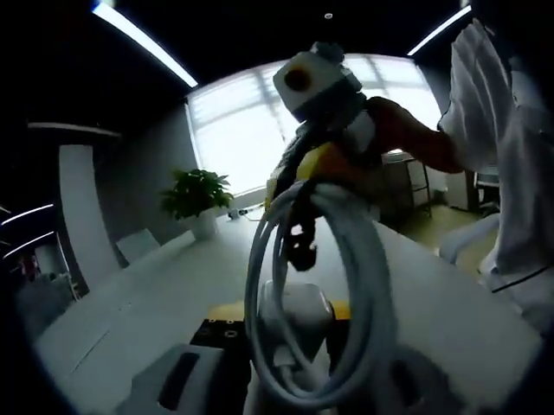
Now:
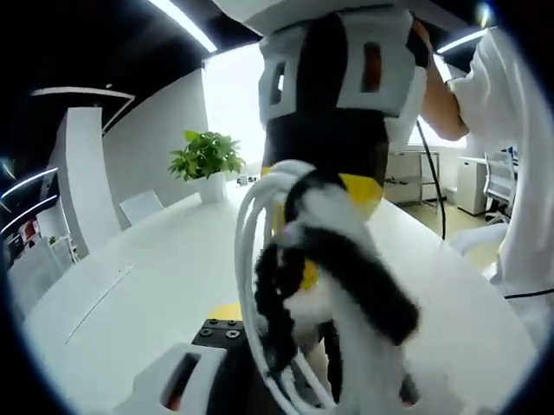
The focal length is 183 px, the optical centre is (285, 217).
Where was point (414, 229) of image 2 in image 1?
[395, 242]
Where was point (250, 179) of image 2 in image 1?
[241, 212]
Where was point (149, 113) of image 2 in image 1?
[138, 151]
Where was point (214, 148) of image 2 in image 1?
[202, 185]
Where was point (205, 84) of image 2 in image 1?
[190, 120]
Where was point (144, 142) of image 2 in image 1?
[135, 180]
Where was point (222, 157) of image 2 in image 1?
[209, 194]
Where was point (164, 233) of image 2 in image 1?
[161, 271]
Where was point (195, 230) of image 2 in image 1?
[189, 267]
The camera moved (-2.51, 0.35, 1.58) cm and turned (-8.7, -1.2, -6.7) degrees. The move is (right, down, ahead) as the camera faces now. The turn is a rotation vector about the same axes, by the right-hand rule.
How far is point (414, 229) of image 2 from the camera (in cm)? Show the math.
In image 1: (395, 242)
Lens distortion: too large to triangulate
Depth: about 23.4 cm
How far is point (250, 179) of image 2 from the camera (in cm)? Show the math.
In image 1: (241, 212)
Lens distortion: small
Without the rotation = (241, 212) rotated by (8.7, 1.2, 6.7) degrees = (247, 179)
Shift in x = 247 - 250 = -3 px, too small to triangulate
Depth: about 127.4 cm
